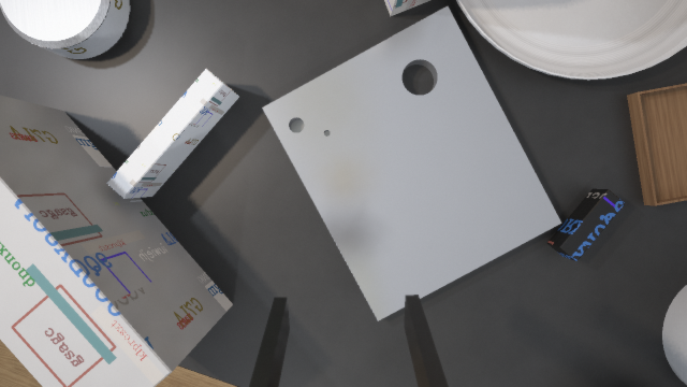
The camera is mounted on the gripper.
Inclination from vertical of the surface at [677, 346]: 10 degrees
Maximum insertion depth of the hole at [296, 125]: 1.2 centimeters
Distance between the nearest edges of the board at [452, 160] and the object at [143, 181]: 2.4 centimeters
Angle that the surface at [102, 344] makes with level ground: 0 degrees
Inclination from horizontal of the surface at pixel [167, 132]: 0 degrees
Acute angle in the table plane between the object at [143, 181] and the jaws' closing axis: 47 degrees
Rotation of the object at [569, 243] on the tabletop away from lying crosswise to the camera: 51 degrees
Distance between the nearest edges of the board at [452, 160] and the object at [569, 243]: 0.7 centimeters
